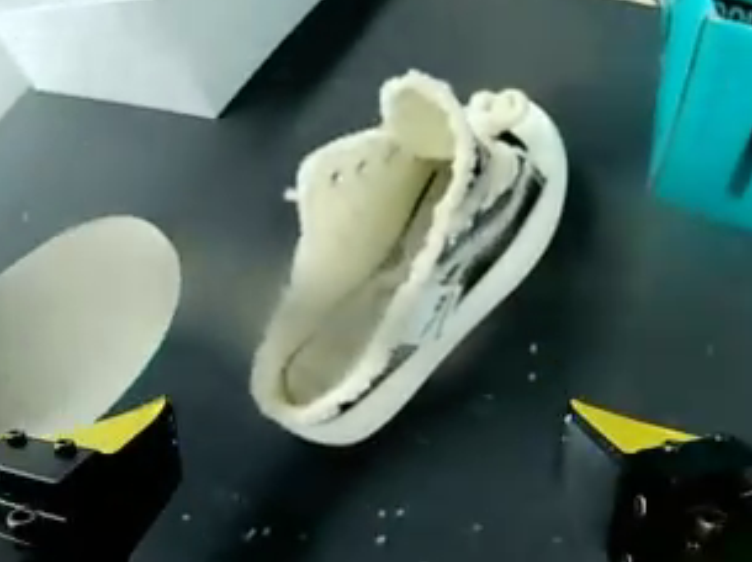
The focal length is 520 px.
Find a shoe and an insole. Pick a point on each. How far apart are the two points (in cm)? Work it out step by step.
Shoe: pixel (373, 274), depth ~ 30.2 cm
Insole: pixel (346, 329), depth ~ 28.9 cm
Difference in the image plane ~ 3.3 cm
Depth difference = 30.2 - 28.9 = 1.3 cm
Straight-line distance = sqrt(difference in the image plane**2 + depth difference**2) = sqrt(3.3**2 + 1.3**2) = 3.5 cm
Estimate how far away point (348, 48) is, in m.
0.50
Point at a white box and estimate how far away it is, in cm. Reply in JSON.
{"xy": [168, 1], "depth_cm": 37.5}
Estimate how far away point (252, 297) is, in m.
0.35
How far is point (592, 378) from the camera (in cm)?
27.5
